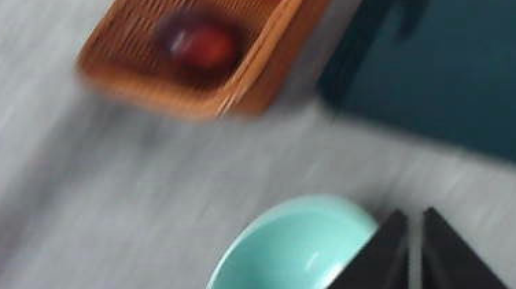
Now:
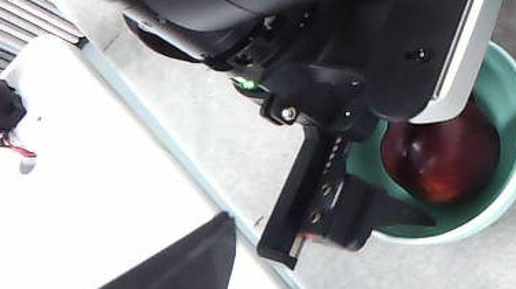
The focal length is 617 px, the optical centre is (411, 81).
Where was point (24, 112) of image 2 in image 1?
out of view
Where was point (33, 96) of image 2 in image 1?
out of view
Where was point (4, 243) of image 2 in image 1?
out of view
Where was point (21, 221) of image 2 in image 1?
out of view
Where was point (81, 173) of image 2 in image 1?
out of view
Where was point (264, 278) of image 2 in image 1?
out of view
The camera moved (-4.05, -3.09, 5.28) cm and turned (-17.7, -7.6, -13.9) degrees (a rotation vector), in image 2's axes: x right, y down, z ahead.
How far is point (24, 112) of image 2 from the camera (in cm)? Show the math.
Same point in image 1: out of view, so can't triangulate
Depth ~ 52.2 cm
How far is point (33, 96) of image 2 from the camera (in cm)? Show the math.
Same point in image 1: out of view, so can't triangulate
Depth ~ 52.5 cm
